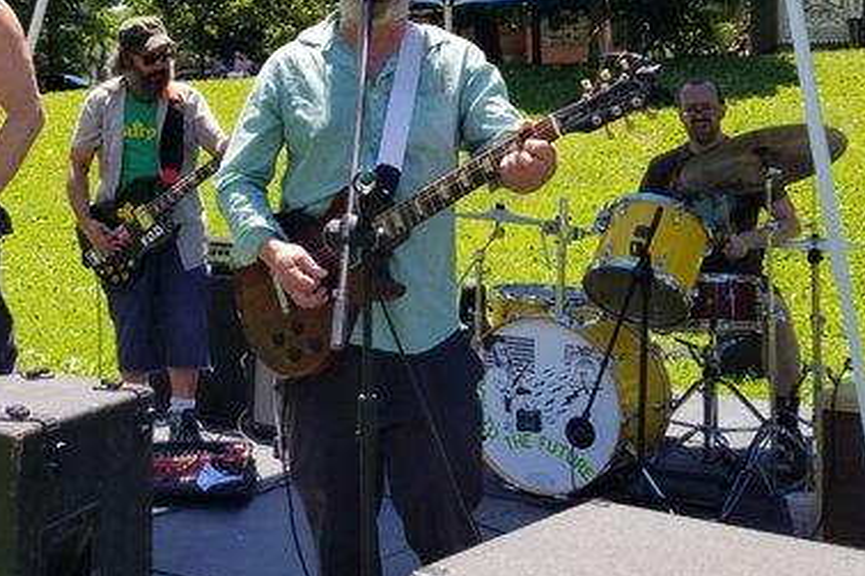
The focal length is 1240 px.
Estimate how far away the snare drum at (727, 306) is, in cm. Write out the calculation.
Endpoints: (692, 303), (764, 303)
Actual size ≈ 27.2 cm
Size in pixels = 764 − 692 = 72 px
Distance = focal length × actual size ÷ size in pixels = 1240 × 27.2 ÷ 72 = 468.4 cm
